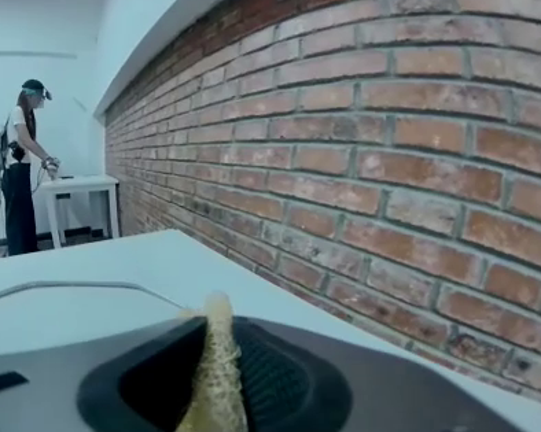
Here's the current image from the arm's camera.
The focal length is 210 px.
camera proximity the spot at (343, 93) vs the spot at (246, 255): The spot at (343, 93)
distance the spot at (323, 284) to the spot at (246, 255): 8 inches
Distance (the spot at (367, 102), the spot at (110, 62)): 58 inches
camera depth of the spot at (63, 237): 60 inches
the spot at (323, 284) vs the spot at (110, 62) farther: The spot at (110, 62)
